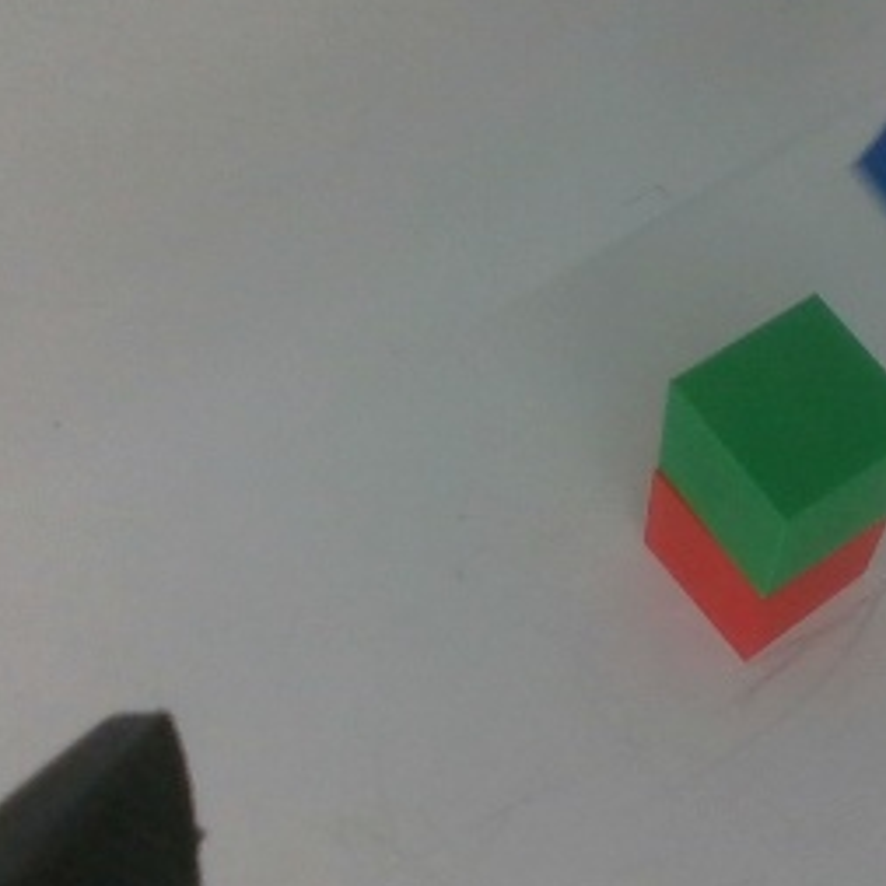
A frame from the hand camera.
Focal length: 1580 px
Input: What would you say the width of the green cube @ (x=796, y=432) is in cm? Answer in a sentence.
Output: It's about 6 centimeters across.
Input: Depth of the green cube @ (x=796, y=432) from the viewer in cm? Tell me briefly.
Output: 39 centimeters from the camera.
